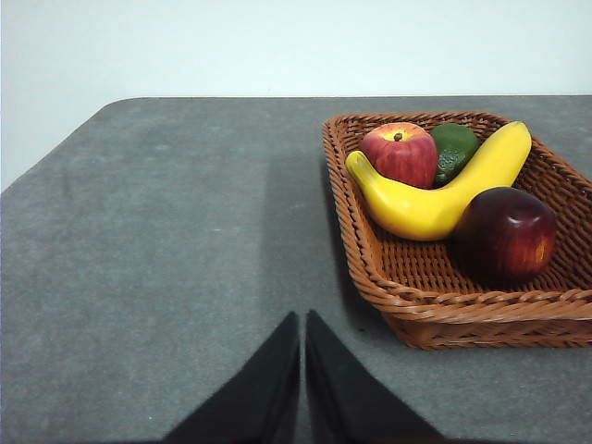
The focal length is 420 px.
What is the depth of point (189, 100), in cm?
68.1
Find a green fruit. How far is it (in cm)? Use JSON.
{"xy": [457, 143], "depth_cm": 38.3}
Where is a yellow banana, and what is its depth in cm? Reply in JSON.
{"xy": [410, 212], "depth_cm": 30.6}
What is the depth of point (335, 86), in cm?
69.0
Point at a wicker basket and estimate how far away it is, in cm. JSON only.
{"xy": [437, 309], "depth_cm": 20.7}
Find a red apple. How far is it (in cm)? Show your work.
Position in the image: (401, 152)
Edge pixels: (363, 138), (437, 162)
Size in the image = √((437 − 363)² + (162 − 138)²) = 78 px
True size ≈ 6.5 cm
Depth = focal length × true size / size in the image = 420 × 6.5 / 78 = 35.0 cm
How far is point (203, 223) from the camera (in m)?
0.374
